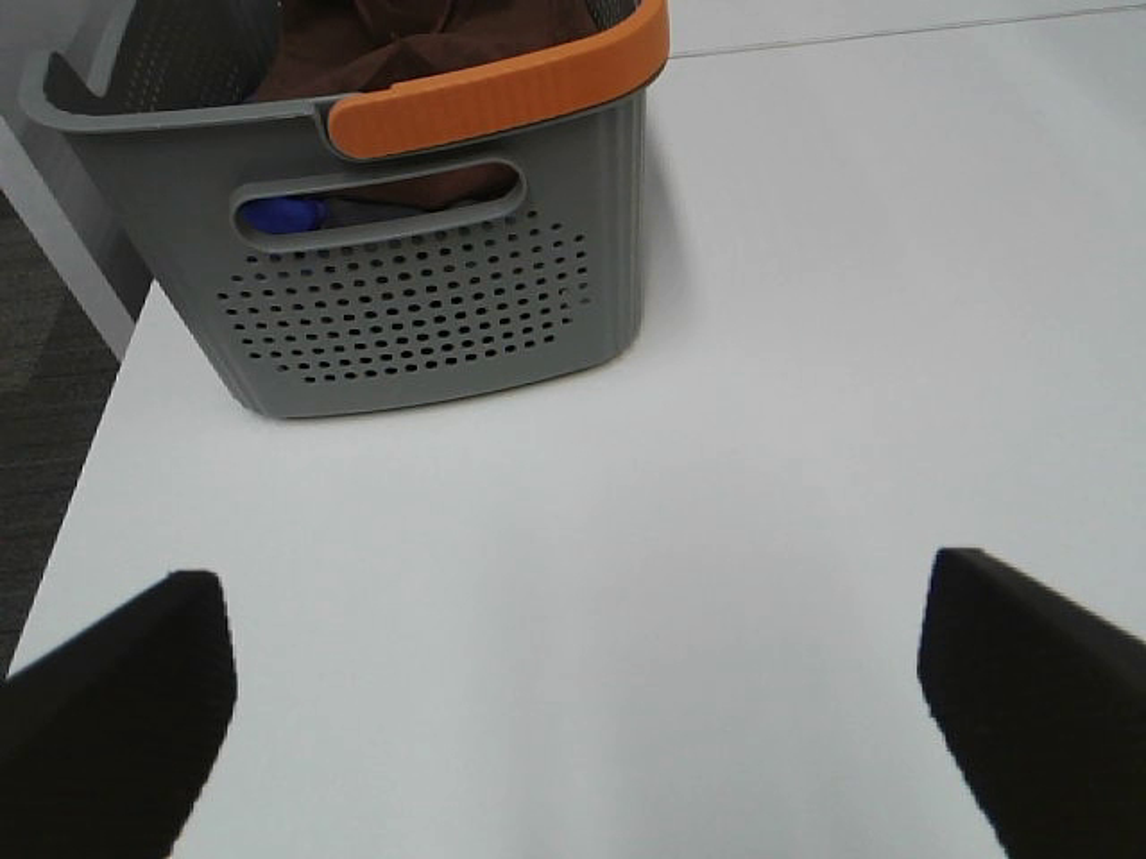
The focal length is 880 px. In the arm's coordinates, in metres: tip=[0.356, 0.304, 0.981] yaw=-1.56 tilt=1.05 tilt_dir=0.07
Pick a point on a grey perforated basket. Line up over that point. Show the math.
Grey perforated basket: pixel (511, 290)
Where the gripper would land: below the image
Gap right in the image ≈ -0.042 m
Gap up in the image ≈ 0.249 m
Image right, in the arm's axes = (cos(yaw), sin(yaw)) = (cos(-1.56), sin(-1.56)) = (0.011, -1.000)
Image up, in the arm's axes = (-sin(yaw), cos(yaw)) = (1.000, 0.011)
Move = gap right × image right + gap up × image up = -0.042 × (0.011, -1.000) + 0.249 × (1.000, 0.011) = (0.249, 0.045) m
New position = tip + move = (0.356, 0.304) + (0.249, 0.045) = (0.605, 0.349) m
Length of the move = √(0.249² + 0.045²) = 0.253 m
Lined up already (within 0.02 m)? 0.253 ≥ 0.02, so no
